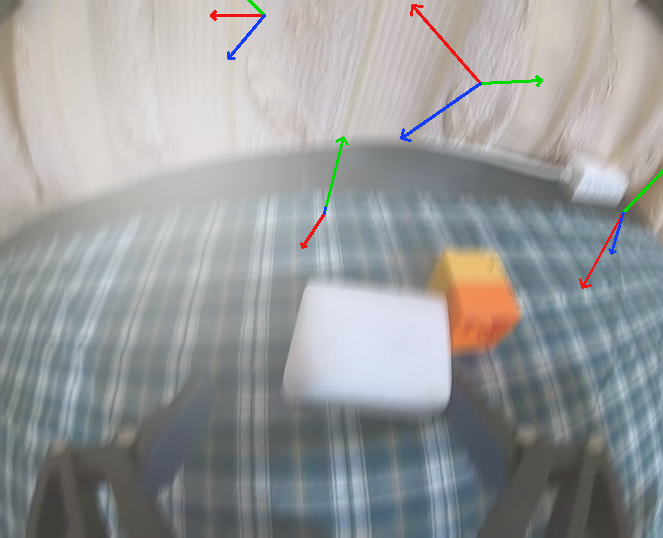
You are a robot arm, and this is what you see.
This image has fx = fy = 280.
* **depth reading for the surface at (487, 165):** 24.0 cm.
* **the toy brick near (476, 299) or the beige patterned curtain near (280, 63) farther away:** The beige patterned curtain.
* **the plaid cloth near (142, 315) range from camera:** 13.4 cm.
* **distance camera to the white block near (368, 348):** 9.6 cm.
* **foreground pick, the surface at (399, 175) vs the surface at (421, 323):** The surface at (421, 323).
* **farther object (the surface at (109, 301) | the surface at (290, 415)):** The surface at (109, 301).
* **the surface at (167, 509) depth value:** 7.1 cm.
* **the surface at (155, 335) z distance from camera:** 12.7 cm.
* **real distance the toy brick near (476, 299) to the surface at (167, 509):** 16.2 cm.
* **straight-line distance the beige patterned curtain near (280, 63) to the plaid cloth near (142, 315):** 20.3 cm.
